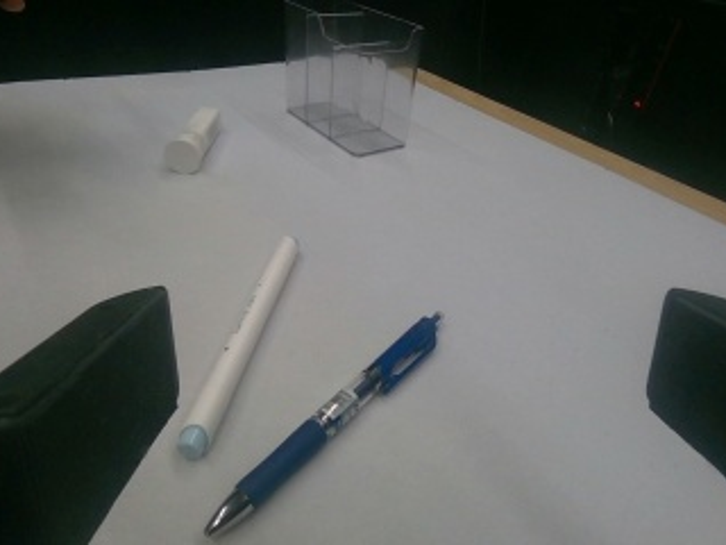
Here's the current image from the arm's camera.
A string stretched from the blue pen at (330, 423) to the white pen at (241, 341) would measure six centimetres.
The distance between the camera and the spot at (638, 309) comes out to twenty-nine centimetres.
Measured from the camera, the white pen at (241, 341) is twenty-two centimetres away.
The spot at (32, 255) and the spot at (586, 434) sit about thirty centimetres from each other.
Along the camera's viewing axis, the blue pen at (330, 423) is twenty centimetres out.
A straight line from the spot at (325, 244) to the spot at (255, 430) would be fourteen centimetres long.
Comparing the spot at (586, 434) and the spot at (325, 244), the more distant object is the spot at (325, 244).
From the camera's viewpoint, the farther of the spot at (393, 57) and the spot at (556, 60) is the spot at (556, 60).
